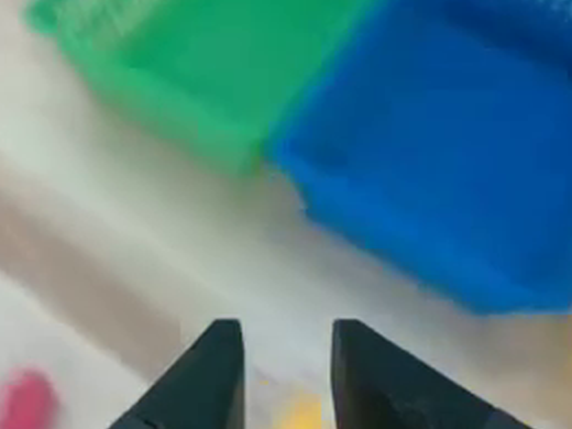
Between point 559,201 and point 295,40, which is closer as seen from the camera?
point 559,201

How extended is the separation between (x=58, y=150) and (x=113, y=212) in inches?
1.62

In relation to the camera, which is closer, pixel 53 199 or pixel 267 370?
pixel 267 370

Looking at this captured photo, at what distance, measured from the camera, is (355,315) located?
0.947 feet

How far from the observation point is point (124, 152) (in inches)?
12.40

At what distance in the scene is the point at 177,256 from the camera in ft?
0.966

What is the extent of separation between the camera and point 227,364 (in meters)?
0.088

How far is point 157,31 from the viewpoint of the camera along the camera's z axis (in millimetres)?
342

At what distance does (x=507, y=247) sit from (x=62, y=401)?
18.8 cm

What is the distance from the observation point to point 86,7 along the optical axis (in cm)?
30.9

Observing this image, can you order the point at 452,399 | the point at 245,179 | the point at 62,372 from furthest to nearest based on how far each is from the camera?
1. the point at 245,179
2. the point at 62,372
3. the point at 452,399

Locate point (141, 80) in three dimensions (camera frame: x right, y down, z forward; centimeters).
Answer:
(-5.4, -5.0, 26.3)

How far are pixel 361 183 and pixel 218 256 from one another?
0.070 m

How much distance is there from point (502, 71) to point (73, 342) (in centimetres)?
22.7

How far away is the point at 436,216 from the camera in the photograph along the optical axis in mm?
309

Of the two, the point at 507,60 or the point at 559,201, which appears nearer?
the point at 559,201

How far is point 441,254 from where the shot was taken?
0.784 feet

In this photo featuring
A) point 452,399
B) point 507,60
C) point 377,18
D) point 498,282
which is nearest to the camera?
point 452,399

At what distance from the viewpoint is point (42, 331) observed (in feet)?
0.907

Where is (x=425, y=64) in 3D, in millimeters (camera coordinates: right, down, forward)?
(64, -70, 342)

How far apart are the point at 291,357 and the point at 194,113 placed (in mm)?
101

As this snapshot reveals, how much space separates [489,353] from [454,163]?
8.4cm

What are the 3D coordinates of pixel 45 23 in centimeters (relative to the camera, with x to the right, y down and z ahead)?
(-9.6, -7.6, 27.8)
